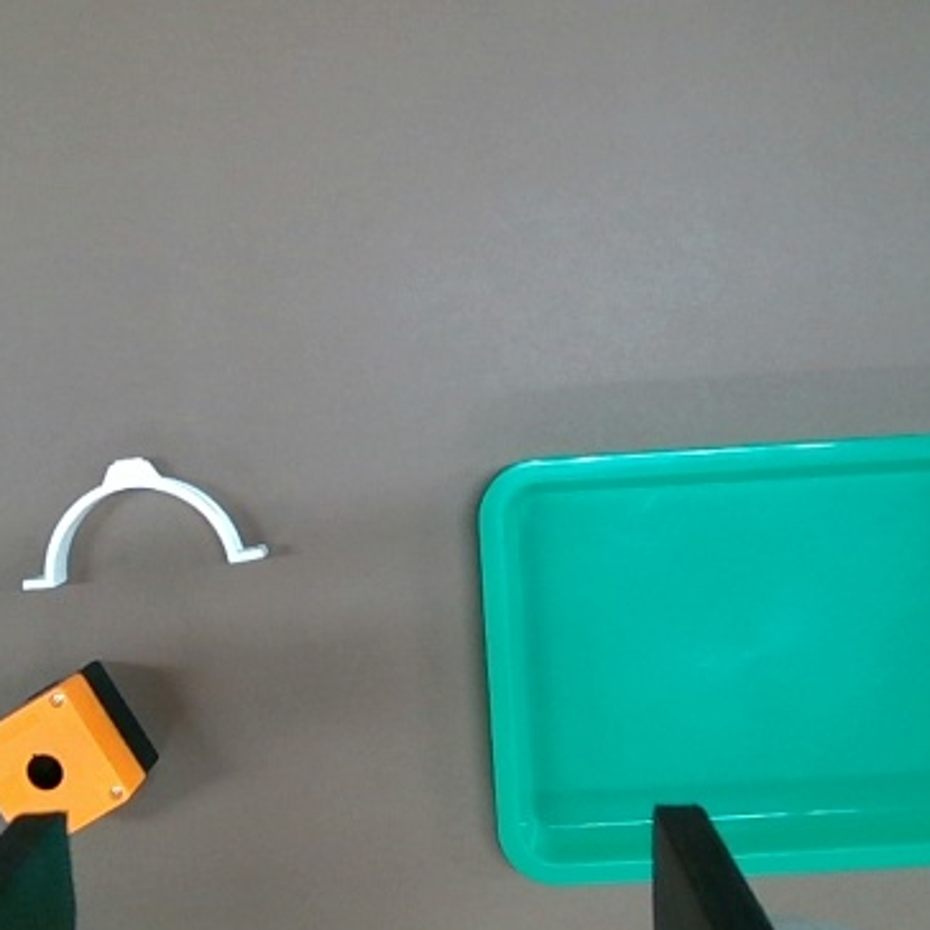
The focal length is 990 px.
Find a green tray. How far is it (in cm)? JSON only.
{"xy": [783, 640], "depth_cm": 61.8}
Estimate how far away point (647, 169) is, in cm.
60.1
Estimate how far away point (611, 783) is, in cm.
62.8
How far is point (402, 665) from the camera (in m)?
0.627
